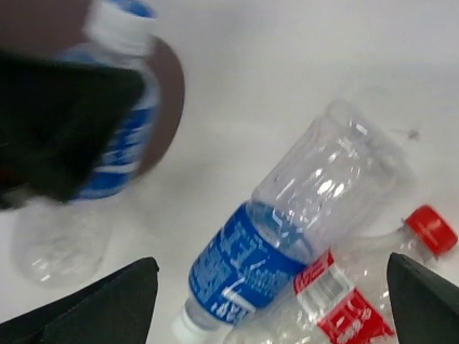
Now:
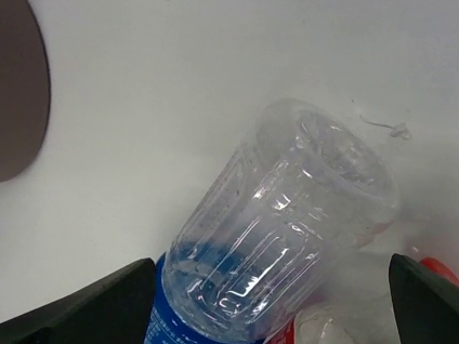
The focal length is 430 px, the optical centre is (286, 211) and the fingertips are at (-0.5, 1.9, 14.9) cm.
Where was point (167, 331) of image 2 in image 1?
[245, 235]
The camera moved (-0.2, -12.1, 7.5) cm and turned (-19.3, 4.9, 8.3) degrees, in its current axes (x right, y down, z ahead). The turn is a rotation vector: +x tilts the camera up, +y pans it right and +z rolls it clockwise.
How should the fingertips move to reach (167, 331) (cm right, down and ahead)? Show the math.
In image 1: (245, 235)
Lens distortion: small
With the camera's turn undone = (245, 235) rotated by (19.3, -4.9, -8.3) degrees = (198, 96)
Shift in y = 96 - 331 = -235 px
Pixels from centre = 96 - 211 = -115 px
Depth = (focal length * move down - pixels from centre * move ahead) / shift = (430 * (-12.1) - (-115) * 7.5) / (-235) = (-5203 - (-862.5)) / (-235) = -4340.5 / (-235) = 18.5 cm
Right of the camera = (x - centre x) * depth / focal length = (167 - 286) * 18.5 / 430 = -5.1 cm
Down from the camera = (y - centre y) * depth / focal length = (331 - 211) * 18.5 / 430 = 5.2 cm
From the fingertips = (right, down, depth) - fingertips = (-5.1, 5.2, 18.5) - (-0.5, 1.9, 14.9) = (-4.6, 3.3, 3.6) cm
Between the fingers? no
